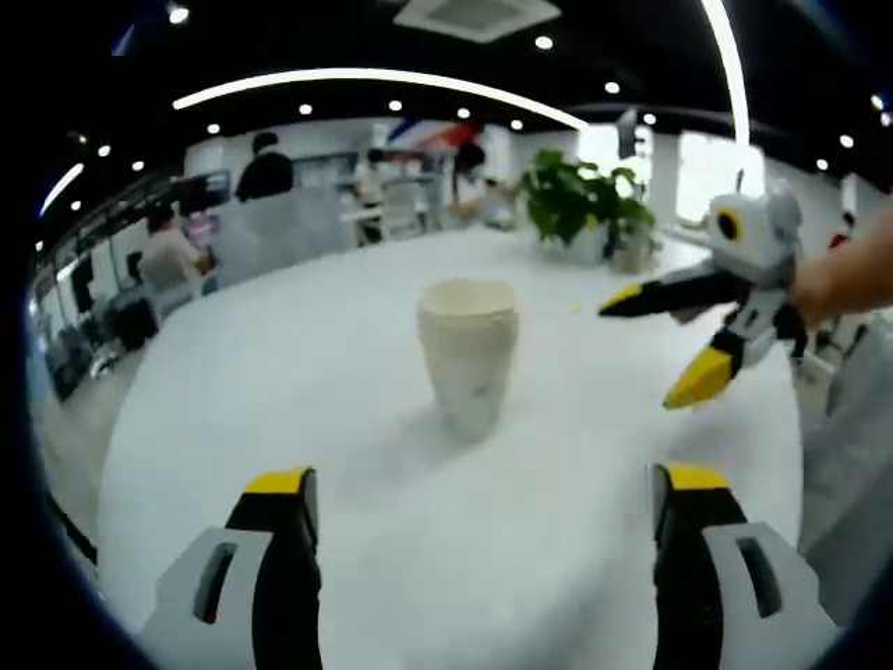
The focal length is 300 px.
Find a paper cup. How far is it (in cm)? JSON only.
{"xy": [456, 338], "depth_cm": 18.2}
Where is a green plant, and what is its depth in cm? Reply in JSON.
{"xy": [572, 196], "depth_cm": 60.4}
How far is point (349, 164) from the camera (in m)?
3.95
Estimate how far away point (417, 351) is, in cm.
35.5
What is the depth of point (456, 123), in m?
4.73
